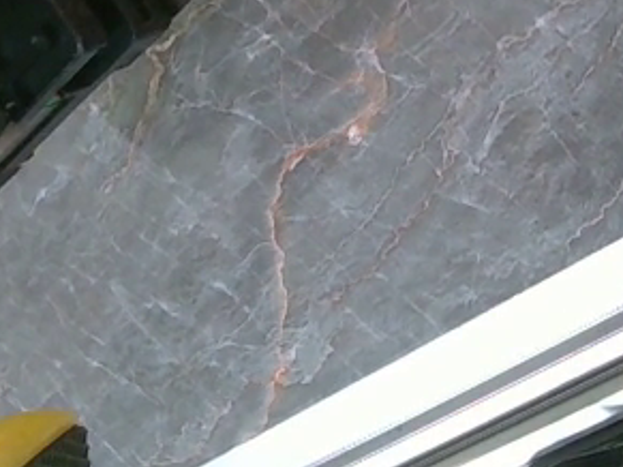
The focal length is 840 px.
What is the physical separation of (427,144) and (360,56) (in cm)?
3.7

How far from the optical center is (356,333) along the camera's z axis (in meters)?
0.303

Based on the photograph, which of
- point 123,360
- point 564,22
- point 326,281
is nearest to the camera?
point 564,22

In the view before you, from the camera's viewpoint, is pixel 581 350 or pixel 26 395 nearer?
pixel 581 350

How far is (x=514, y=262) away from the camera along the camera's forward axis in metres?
0.277

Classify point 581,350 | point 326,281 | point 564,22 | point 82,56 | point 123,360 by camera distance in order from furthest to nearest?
point 123,360 > point 326,281 > point 581,350 > point 564,22 > point 82,56

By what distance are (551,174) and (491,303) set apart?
4.8cm

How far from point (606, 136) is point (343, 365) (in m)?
0.123

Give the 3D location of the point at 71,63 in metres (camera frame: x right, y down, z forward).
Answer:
(-0.056, -0.040, 0.193)

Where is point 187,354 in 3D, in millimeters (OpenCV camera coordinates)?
(-47, 46, 331)

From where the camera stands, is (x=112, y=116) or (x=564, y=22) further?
(x=112, y=116)

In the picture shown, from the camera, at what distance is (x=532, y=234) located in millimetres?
273

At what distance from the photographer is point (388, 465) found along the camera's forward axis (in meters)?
0.312

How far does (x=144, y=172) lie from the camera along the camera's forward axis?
320mm

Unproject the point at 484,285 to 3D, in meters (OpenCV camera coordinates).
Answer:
(0.058, 0.017, 0.282)

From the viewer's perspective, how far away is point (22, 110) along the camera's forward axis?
0.675ft

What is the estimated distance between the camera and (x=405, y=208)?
0.939ft

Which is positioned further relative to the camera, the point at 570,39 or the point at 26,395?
the point at 26,395

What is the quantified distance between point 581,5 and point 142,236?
7.15 inches

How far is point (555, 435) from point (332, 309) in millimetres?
87

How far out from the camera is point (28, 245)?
1.139 ft

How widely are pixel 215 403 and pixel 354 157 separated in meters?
0.113

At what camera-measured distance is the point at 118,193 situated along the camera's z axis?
32.6 centimetres
